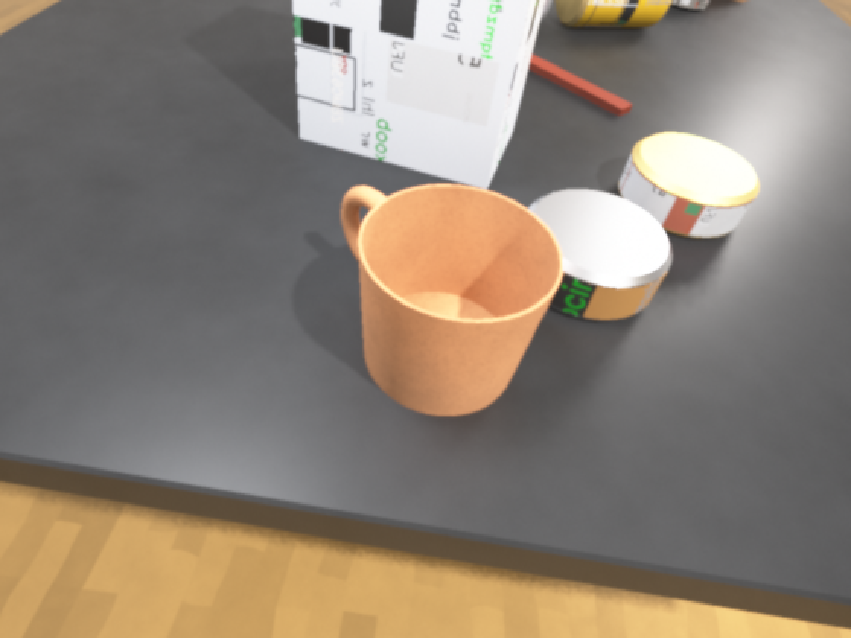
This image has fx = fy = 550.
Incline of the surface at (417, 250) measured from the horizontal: 86 deg
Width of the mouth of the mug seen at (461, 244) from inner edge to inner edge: 0.085 m
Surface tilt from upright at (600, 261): 90 deg
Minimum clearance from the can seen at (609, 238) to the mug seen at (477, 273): 0.029 m
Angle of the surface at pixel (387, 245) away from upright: 4 deg
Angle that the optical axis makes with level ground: 48 deg
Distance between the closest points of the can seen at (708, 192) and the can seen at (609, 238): 0.035 m
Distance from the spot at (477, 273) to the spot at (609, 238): 0.080 m
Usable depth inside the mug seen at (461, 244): 0.069 m
